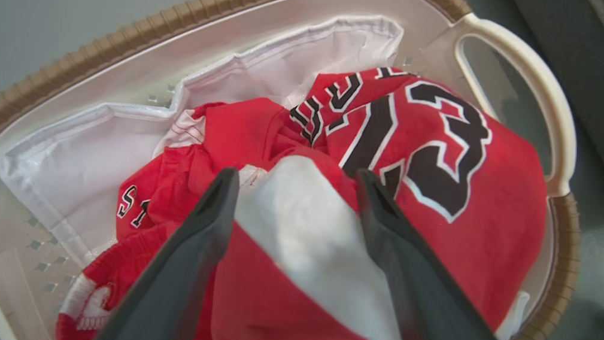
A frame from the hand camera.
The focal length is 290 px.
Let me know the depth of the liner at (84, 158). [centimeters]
About 15.7 cm.
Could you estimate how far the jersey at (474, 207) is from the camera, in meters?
0.126 m, roughly.
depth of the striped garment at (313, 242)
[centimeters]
Its depth is about 9.4 cm.
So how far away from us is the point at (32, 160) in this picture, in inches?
I'd estimate 5.3 in.
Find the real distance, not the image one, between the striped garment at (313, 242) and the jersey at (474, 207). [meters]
0.077 m
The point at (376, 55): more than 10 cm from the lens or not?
yep
